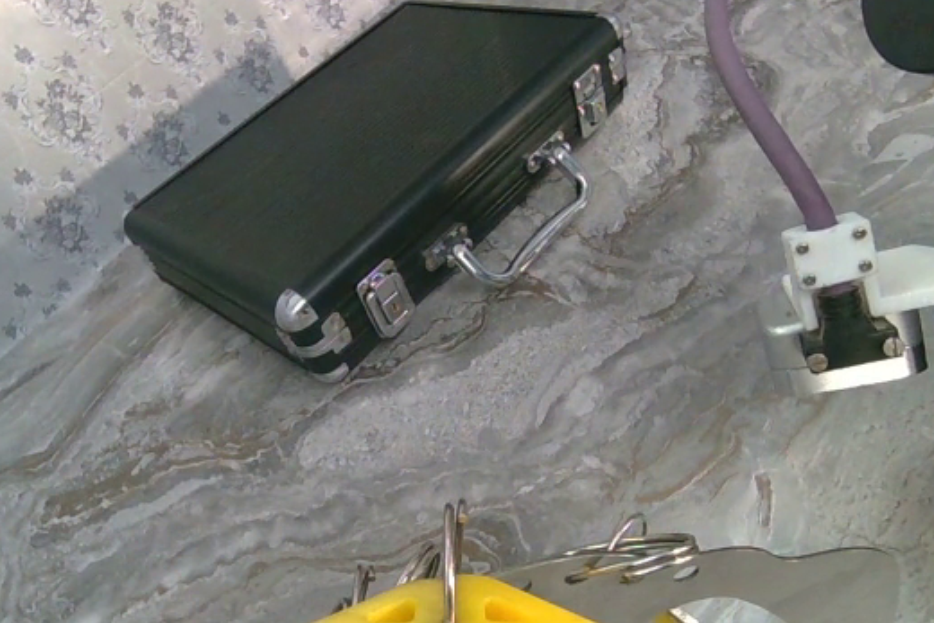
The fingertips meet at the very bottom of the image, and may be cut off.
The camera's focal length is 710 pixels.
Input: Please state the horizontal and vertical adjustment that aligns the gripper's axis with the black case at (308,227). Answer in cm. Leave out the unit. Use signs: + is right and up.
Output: (-7.4, -3.2)
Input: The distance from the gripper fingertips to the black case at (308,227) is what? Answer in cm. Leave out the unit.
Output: 32.1
